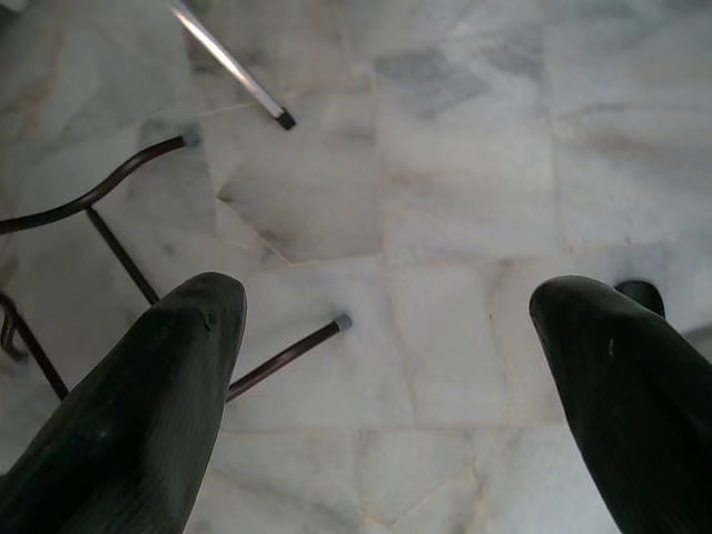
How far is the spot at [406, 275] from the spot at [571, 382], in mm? 657 mm.
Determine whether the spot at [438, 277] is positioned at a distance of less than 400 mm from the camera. No.
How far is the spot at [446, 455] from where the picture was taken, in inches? 28.3 in.
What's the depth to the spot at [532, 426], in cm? 68.2 cm.
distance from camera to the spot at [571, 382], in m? 0.084 m.
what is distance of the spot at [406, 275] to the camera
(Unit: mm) 741 mm.
